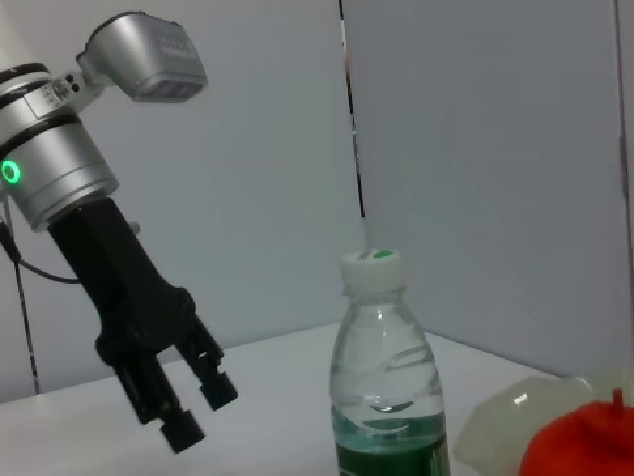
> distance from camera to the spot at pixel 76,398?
Approximately 31.4 inches.
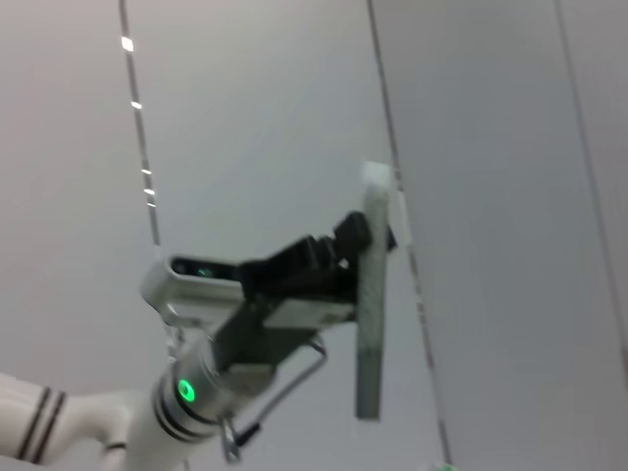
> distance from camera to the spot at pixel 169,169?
Approximately 34.7 inches.
